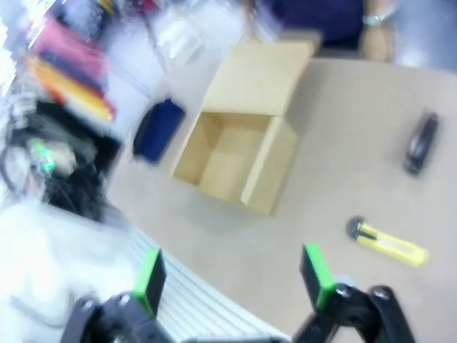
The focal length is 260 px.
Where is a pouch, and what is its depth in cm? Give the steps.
Position in the image: (158, 128)
Endpoints: (141, 158), (173, 101)
Span in pixels = √((173 − 141)² + (158 − 101)²) = 65 px
Actual span ≈ 20.4 cm
Depth = focal length × actual span ÷ span in pixels = 260 × 20.4 ÷ 65 = 81.6 cm
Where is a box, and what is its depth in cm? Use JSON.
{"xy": [240, 153], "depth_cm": 61.1}
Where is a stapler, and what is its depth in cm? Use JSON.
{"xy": [420, 143], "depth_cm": 32.7}
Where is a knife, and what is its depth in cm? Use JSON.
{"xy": [390, 243], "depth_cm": 35.1}
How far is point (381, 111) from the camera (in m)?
0.433
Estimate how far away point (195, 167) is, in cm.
64.6
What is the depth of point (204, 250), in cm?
57.8
